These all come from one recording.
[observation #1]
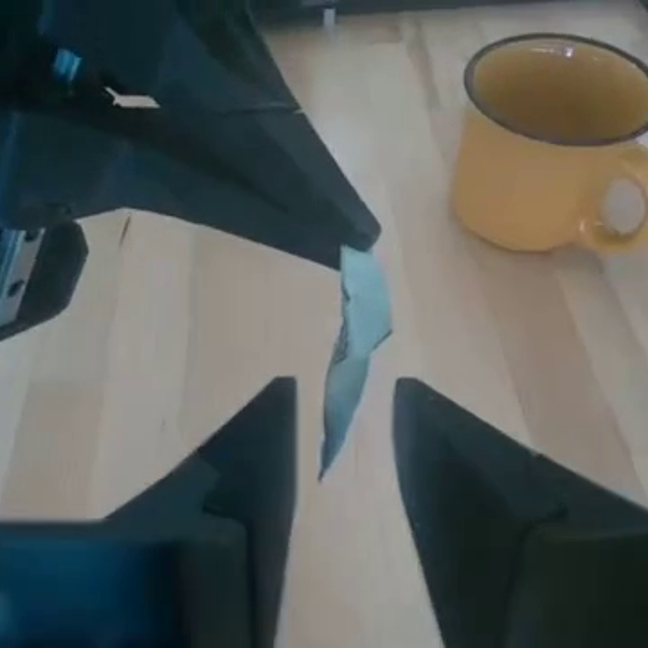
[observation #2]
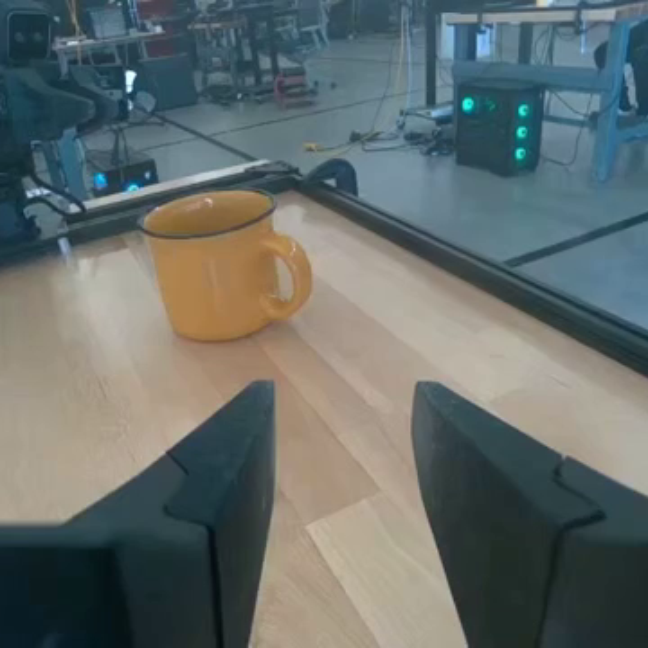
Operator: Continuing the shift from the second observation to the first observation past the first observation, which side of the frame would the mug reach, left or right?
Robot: Right.
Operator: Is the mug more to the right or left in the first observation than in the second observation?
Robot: Right.
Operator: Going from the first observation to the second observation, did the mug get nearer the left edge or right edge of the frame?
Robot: Left edge.
